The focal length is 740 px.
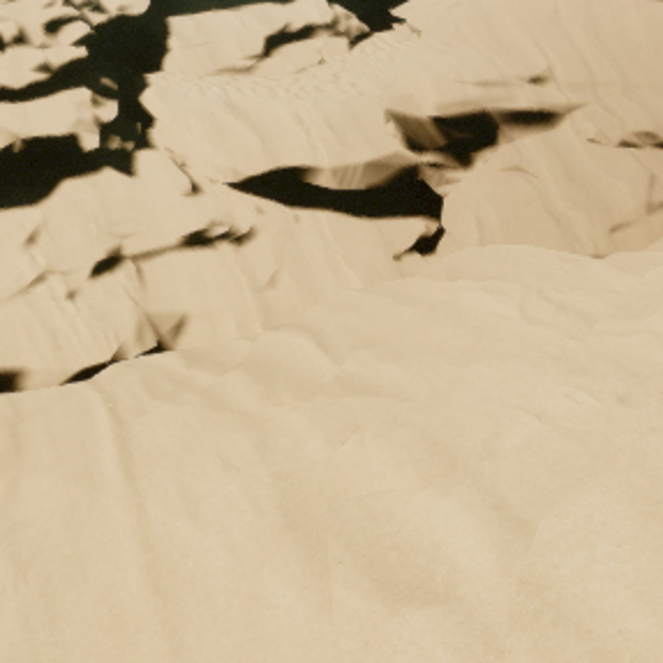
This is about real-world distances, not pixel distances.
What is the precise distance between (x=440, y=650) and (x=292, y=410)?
130 inches

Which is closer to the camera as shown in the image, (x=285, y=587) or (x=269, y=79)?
(x=285, y=587)

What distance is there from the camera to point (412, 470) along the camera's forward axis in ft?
13.3

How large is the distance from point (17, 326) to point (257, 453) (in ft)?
24.2

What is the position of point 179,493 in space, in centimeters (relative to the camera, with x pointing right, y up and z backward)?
(-107, -113, -500)

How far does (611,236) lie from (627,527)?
12.5 meters

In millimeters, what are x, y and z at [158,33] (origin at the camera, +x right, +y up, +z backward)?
(-3918, 6573, -16479)

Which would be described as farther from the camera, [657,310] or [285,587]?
[657,310]

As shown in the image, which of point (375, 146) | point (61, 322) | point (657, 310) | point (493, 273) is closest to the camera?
point (657, 310)

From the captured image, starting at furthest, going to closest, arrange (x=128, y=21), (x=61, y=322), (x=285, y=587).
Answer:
(x=128, y=21), (x=61, y=322), (x=285, y=587)

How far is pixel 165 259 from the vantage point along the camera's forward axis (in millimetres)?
13120

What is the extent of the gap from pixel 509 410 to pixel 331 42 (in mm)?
15183

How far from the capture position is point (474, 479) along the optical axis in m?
3.77

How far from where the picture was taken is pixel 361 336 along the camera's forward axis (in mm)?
7597

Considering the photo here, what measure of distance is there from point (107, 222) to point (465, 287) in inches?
291

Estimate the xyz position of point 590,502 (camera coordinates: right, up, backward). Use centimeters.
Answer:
(103, -70, -305)

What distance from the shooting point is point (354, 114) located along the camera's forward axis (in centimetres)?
1482

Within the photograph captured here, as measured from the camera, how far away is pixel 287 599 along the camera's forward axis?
407 centimetres

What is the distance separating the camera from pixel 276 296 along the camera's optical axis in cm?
1343

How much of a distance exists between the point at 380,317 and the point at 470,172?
8173 mm

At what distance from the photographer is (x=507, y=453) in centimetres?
389

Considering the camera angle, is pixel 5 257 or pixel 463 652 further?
pixel 5 257

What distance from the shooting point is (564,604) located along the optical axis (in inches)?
107
